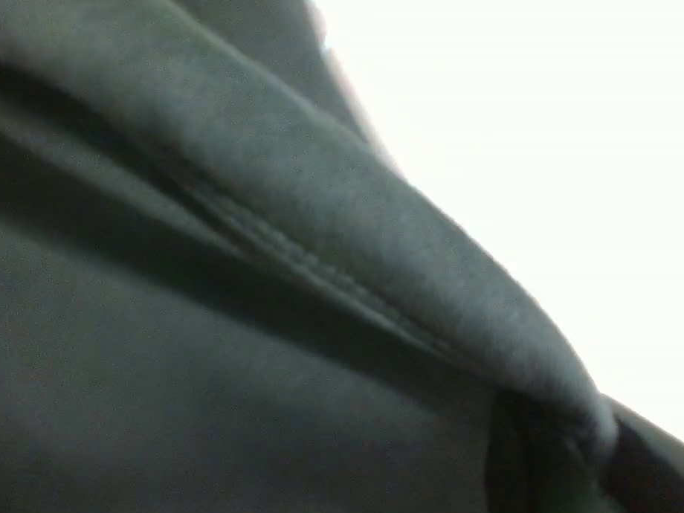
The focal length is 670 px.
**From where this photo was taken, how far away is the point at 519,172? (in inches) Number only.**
9.5

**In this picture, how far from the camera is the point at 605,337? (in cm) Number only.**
24.2

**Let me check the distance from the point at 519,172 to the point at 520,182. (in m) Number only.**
0.003

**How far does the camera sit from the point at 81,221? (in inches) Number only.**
6.2

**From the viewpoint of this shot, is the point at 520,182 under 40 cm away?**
yes

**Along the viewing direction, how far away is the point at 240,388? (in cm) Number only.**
16.4

